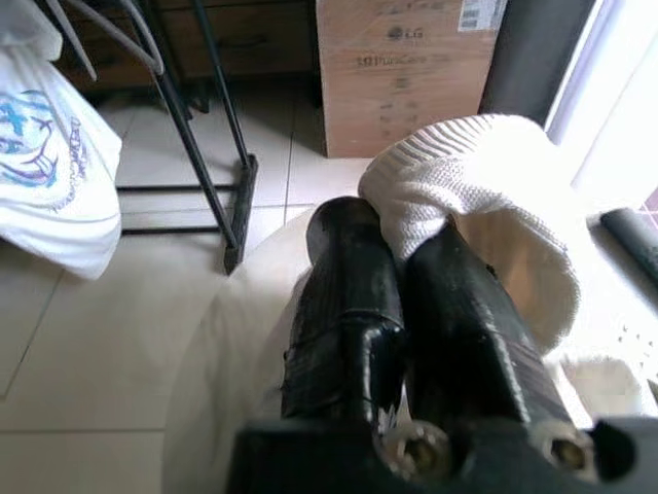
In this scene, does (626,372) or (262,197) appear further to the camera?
(262,197)

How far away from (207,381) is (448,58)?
2.590 feet

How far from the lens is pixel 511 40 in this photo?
0.828 metres

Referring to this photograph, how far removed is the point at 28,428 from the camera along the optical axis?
789mm

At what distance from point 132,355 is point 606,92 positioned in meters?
1.054

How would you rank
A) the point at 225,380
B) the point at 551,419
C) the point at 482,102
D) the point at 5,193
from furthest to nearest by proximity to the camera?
the point at 482,102, the point at 5,193, the point at 225,380, the point at 551,419

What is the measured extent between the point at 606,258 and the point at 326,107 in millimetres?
721

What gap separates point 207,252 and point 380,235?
0.958 m

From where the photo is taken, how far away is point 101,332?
2.886 feet

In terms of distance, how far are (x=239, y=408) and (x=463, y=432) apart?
12.47 inches

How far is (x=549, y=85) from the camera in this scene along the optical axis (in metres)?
0.877

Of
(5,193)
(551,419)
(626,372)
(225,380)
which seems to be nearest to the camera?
(551,419)

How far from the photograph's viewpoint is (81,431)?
77.6cm

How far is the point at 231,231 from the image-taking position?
893 mm

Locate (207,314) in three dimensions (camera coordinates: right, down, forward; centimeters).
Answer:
(-12.0, 7.0, 40.8)

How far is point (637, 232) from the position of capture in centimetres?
39.9

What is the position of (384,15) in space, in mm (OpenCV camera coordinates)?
(106, -440, 803)

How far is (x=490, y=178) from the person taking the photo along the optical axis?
2.79 inches

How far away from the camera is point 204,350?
0.384 m

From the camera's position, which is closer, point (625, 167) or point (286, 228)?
point (286, 228)

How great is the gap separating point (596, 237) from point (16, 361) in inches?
41.45

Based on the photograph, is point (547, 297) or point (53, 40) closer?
point (547, 297)

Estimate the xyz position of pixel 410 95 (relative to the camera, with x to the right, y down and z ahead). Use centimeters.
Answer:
(18.3, -33.2, 93.2)
